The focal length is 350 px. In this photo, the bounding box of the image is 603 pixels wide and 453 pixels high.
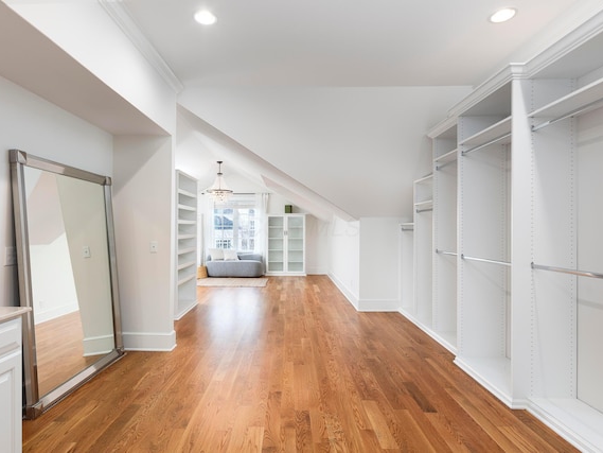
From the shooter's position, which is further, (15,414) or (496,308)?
(496,308)

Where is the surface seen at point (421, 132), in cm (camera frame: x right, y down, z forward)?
(135, -106, 400)

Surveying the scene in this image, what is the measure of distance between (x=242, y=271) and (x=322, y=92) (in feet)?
18.1

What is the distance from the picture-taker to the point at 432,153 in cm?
400

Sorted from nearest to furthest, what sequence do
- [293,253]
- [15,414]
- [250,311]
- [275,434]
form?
1. [15,414]
2. [275,434]
3. [250,311]
4. [293,253]

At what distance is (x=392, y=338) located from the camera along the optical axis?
3.79 metres

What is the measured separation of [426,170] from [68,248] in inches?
150

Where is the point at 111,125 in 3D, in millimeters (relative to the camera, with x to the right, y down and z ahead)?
(-1656, -877, 3021)

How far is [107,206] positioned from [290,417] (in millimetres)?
2418

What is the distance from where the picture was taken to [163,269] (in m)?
3.33

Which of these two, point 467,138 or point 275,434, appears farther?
point 467,138

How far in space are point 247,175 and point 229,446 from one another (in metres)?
6.84

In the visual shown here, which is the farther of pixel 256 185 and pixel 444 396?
pixel 256 185

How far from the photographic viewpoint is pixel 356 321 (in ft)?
14.6

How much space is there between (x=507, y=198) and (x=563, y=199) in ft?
2.34

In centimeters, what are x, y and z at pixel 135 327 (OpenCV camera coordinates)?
(-160, 97, 334)

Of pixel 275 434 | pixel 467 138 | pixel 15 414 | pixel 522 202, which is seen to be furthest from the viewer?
pixel 467 138

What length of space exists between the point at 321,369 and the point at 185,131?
13.9 feet

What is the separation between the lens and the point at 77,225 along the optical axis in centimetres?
280

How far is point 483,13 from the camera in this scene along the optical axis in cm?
235

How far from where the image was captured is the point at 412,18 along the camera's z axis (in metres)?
2.39

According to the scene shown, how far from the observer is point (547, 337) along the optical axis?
7.61 feet

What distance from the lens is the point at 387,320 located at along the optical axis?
4526 millimetres
